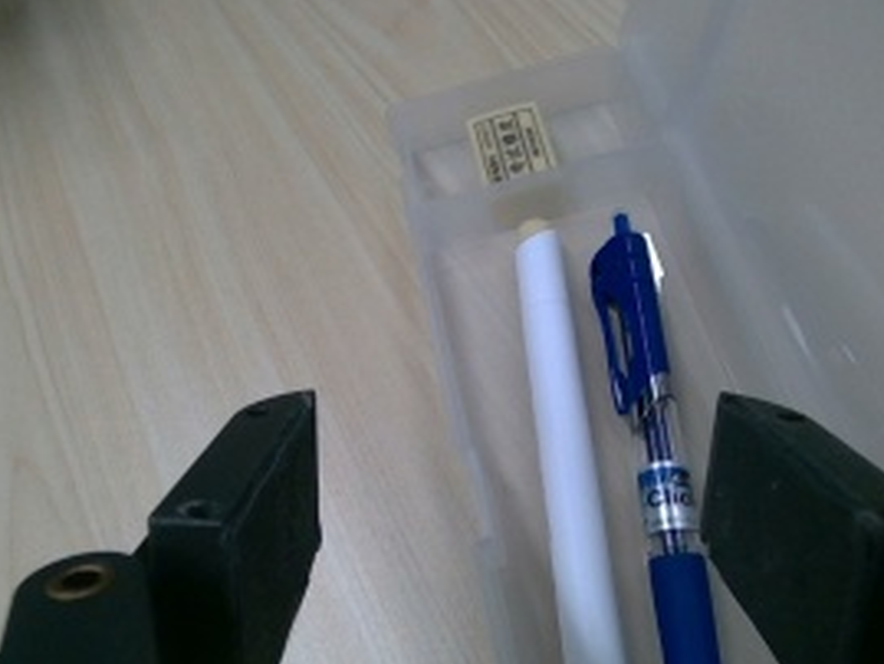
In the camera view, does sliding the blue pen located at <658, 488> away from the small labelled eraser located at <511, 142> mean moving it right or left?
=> Right.
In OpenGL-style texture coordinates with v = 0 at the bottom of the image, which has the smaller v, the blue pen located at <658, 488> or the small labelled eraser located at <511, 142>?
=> The blue pen.
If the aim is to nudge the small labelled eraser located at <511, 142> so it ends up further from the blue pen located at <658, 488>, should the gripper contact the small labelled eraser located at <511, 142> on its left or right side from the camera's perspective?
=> Right.
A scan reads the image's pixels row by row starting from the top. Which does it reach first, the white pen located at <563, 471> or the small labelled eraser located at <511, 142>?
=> The small labelled eraser.
